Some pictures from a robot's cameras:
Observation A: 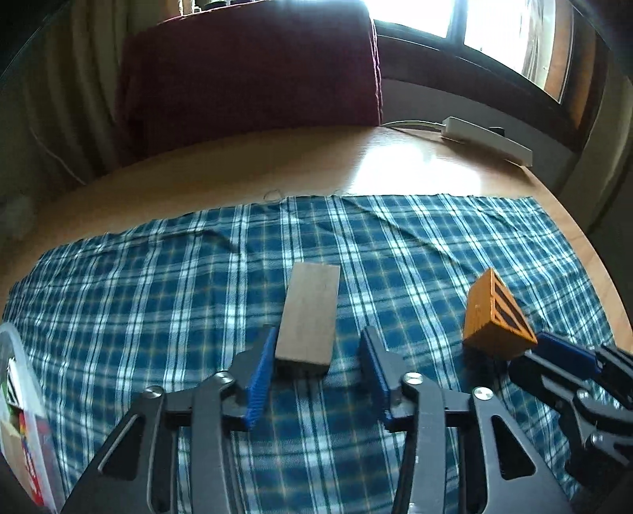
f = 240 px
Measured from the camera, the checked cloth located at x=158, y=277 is 13.5 cm away.
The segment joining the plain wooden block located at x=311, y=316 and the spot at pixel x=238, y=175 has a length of 16.5 cm.
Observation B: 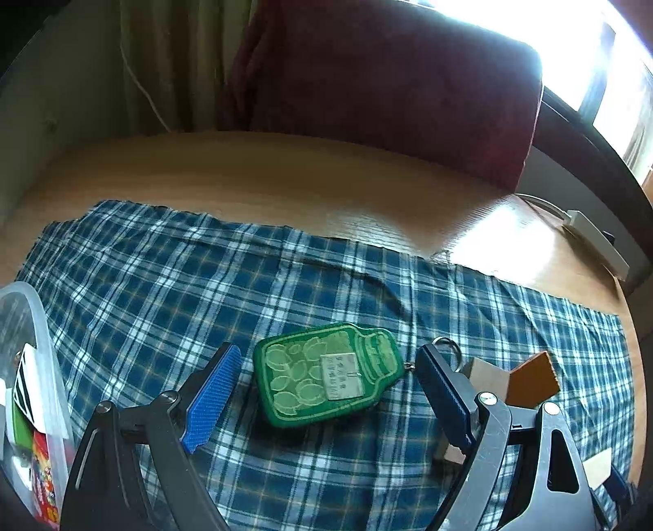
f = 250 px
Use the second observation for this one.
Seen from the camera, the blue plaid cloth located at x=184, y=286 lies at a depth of 12.7 cm.
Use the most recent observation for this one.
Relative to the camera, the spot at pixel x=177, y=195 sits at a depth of 17.6 cm.
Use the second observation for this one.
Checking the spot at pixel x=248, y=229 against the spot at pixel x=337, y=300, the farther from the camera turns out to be the spot at pixel x=248, y=229.
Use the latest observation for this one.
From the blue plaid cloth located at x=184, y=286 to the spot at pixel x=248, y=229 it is 5.6 cm.
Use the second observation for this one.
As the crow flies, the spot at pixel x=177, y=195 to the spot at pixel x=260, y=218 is 8.4 cm.
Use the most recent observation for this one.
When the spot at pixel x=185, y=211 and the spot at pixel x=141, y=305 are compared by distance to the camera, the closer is the spot at pixel x=141, y=305.
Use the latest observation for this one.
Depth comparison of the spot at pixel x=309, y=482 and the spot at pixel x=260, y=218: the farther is the spot at pixel x=260, y=218.
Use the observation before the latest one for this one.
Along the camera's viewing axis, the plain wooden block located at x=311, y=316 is 10.7 cm out.
